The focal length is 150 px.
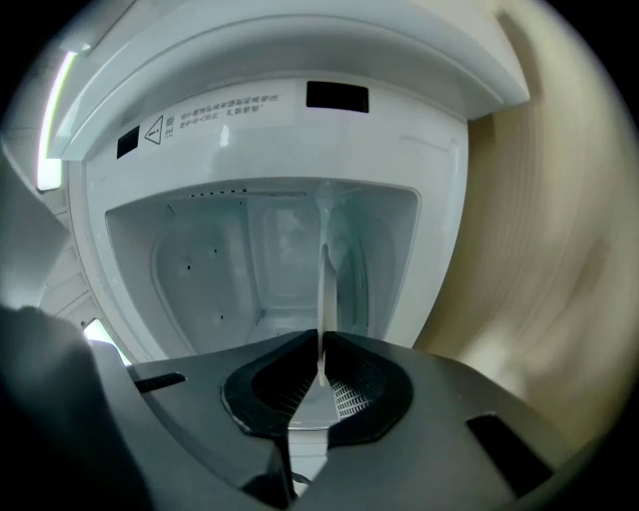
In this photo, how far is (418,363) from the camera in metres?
0.052

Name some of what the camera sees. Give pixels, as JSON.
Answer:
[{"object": "plate", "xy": [325, 289]}]
